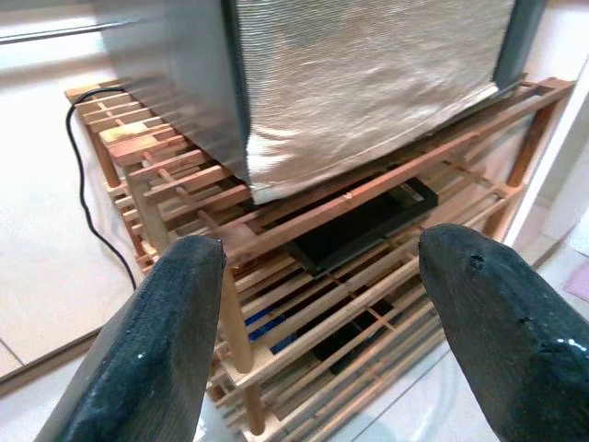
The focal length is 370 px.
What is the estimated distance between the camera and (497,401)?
0.071 meters

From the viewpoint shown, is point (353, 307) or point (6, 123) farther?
point (6, 123)

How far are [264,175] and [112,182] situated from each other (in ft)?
1.648

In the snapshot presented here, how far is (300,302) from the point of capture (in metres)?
0.526

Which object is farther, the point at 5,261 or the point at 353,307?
the point at 5,261

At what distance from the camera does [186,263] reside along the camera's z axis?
0.253ft

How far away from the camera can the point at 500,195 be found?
27.02 inches

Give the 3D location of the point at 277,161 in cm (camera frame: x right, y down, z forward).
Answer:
(-1.3, -4.9, 29.9)

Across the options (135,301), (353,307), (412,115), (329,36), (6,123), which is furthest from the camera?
(6,123)

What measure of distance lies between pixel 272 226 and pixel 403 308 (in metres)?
0.450

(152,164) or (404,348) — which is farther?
(404,348)

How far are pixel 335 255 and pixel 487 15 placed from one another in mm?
334

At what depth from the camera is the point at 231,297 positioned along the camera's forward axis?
327 millimetres

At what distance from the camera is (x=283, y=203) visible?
0.333 metres

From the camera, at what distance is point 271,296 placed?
52.7 centimetres

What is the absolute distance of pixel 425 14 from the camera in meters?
0.309

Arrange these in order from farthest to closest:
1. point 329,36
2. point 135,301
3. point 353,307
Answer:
point 353,307 > point 329,36 > point 135,301

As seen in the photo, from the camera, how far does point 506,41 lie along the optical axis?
419 mm

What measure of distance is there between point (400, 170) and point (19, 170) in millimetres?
619

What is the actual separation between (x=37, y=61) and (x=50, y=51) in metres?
0.025

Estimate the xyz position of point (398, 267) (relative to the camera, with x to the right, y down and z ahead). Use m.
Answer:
(0.165, 0.070, 0.573)

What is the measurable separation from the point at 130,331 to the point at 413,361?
37.05 inches

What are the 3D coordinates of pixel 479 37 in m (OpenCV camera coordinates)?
(0.193, -0.192, 0.376)
